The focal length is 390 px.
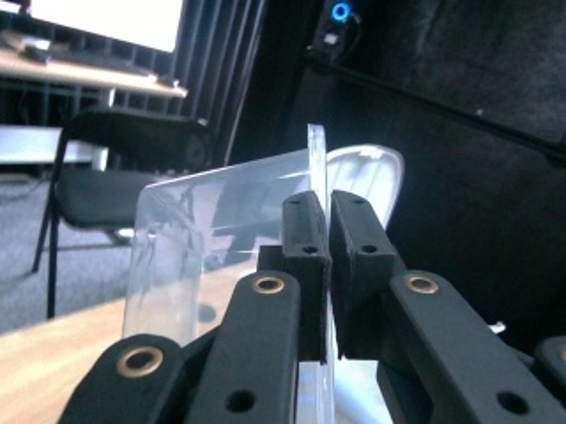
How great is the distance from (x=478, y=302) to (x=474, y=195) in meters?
0.364

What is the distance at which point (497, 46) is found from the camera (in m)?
1.179

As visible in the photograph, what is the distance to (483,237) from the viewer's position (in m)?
1.258

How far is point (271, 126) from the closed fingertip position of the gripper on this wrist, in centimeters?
154.0

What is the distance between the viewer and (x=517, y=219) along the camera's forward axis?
119.2 centimetres

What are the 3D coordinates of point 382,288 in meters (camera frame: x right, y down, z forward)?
(0.021, 0.016, 0.079)

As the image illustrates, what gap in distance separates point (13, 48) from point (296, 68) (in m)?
1.051

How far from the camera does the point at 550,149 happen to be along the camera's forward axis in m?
1.078

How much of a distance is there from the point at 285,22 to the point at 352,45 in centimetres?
27.3

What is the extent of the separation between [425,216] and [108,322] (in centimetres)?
112.4

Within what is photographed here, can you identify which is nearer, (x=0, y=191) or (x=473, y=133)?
(x=473, y=133)

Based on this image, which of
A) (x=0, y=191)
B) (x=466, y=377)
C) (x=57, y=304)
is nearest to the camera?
(x=466, y=377)

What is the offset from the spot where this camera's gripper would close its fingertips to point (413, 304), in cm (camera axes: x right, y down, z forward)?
(1.2, 0.9, -4.6)

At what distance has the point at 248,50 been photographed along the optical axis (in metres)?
2.560

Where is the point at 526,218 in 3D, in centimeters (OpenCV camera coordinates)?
(75.4, 1.9, 117.6)

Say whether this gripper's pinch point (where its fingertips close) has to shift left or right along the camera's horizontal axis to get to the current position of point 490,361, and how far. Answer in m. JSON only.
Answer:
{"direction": "right", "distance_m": 0.019}

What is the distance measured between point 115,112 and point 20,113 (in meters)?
1.258

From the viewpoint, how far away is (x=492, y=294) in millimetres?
1255

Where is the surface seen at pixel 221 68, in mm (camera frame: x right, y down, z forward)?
(-399, -945, 2516)

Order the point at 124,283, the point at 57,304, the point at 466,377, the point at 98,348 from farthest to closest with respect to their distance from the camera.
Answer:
the point at 124,283
the point at 57,304
the point at 98,348
the point at 466,377

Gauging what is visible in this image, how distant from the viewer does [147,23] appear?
1.885 m

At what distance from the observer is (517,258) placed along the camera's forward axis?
3.942 feet

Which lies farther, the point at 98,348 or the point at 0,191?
the point at 0,191

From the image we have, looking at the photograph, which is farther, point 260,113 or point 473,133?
point 260,113

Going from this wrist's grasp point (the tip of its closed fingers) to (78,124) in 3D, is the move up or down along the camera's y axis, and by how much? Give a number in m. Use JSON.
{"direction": "up", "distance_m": 0.229}

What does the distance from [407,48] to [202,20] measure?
1450 mm

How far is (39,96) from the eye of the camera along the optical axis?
1.892 meters
